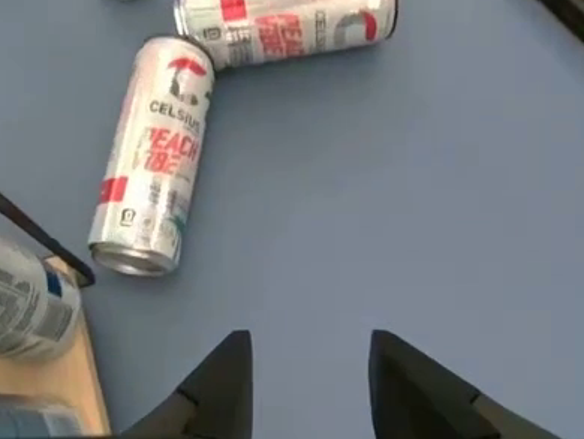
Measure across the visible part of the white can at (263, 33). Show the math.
Real size ~ 15.4 cm
Edges: (180, 33), (391, 33)
Size in pixels = 391 - 180 = 211 px
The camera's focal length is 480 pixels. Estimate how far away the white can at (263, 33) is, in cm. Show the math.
Depth = focal length * real size / size in pixels = 480 * 15.4 / 211 = 35.0 cm
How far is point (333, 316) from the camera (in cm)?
32.0
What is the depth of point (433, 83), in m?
0.37
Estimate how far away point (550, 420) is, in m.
0.30
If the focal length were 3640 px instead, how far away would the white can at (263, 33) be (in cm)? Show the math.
Depth = focal length * real size / size in pixels = 3640 * 15.4 / 211 = 265.7 cm
